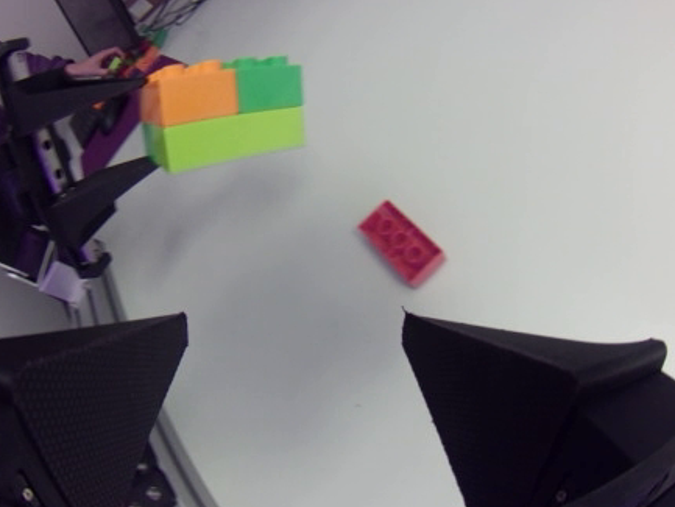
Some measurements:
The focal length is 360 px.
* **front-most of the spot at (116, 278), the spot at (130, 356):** The spot at (130, 356)
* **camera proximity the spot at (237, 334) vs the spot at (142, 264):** The spot at (237, 334)
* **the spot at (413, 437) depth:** 21.6 centimetres
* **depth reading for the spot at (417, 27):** 35.4 centimetres
